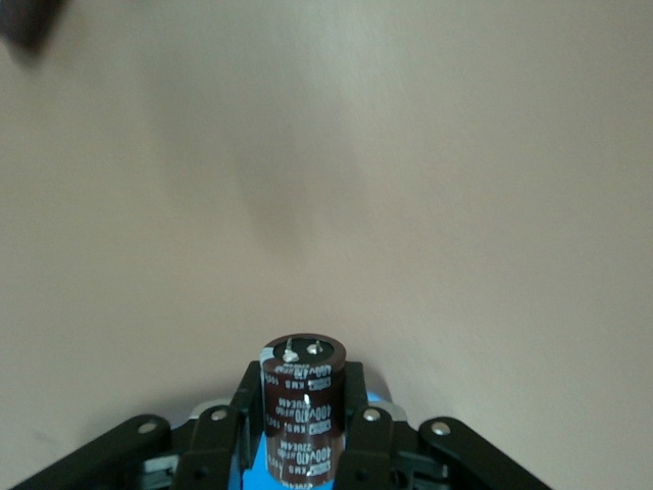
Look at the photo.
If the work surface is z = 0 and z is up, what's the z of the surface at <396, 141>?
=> 0.0 cm.
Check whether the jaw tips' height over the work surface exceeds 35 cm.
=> No.
